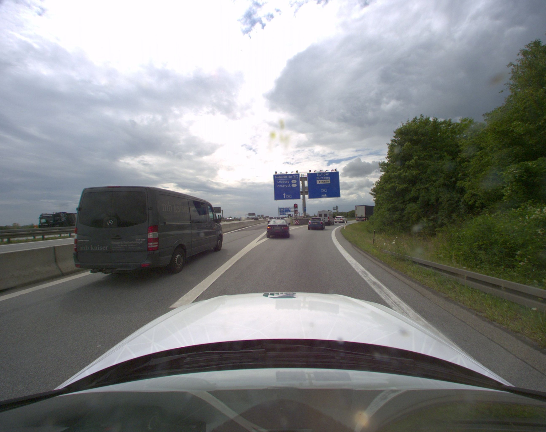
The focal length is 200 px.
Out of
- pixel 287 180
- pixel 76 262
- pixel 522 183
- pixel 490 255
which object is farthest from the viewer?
pixel 287 180

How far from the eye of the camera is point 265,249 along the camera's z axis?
9545 millimetres

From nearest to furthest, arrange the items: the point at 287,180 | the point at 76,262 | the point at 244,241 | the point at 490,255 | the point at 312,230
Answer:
the point at 76,262 < the point at 490,255 < the point at 244,241 < the point at 312,230 < the point at 287,180

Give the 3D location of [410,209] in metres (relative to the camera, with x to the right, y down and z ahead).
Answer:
(8.83, -0.35, 13.49)

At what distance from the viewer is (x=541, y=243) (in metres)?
5.44

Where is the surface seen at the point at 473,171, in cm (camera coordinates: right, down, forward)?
(973, -211, 1013)

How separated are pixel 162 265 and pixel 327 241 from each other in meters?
9.23

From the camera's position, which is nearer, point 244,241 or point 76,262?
point 76,262

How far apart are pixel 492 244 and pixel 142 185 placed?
988cm

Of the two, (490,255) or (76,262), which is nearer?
(76,262)

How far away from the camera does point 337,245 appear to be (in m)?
10.6

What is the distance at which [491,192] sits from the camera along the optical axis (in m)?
8.83

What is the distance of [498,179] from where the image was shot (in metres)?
7.20

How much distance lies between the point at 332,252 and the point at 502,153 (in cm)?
739

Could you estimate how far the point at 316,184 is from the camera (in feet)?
147

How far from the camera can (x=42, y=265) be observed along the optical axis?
11.8ft

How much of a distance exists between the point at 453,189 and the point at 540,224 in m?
7.77

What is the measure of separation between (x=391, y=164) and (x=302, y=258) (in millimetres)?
12547

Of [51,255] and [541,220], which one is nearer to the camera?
[51,255]

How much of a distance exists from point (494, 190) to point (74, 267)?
1403cm

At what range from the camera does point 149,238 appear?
4545 mm

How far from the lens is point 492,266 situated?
241 inches

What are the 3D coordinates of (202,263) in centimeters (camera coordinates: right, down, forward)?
(-250, 161, 688)
